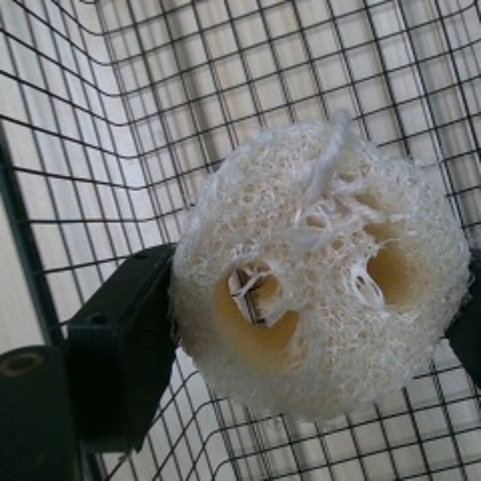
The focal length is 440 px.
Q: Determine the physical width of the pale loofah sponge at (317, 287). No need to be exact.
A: Roughly 5 centimetres
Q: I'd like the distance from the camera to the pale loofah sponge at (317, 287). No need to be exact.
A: Roughly 7 centimetres
